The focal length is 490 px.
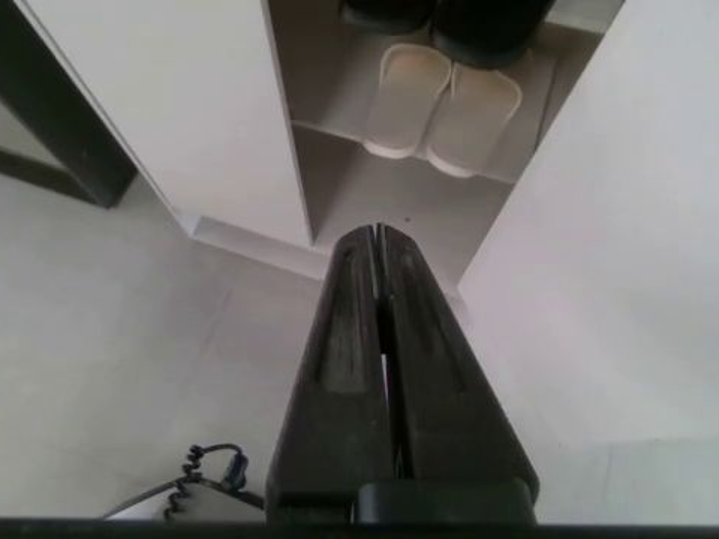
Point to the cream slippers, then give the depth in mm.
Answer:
(474, 120), 611 mm

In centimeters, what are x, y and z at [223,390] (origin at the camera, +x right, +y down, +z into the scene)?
(-25.9, 22.9, 91.9)

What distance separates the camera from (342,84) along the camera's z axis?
2.173 ft

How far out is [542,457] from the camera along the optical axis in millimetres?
823

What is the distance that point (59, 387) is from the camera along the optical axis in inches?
36.57

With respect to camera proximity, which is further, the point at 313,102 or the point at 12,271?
the point at 12,271

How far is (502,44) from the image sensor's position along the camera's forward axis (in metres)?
0.384

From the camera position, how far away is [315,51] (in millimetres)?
681

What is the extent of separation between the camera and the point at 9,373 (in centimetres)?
93.9

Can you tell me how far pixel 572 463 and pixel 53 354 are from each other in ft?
3.237

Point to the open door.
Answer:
(674, 225)

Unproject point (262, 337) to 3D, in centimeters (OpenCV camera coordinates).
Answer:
(-19.0, 13.2, 94.7)

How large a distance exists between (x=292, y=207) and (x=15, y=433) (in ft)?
2.340

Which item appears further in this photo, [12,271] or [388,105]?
[12,271]

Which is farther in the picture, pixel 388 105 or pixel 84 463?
pixel 84 463

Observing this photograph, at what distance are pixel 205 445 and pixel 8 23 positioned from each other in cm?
75.7

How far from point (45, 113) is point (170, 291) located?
387mm

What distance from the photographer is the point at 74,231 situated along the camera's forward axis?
1.027m

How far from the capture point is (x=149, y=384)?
0.926 meters
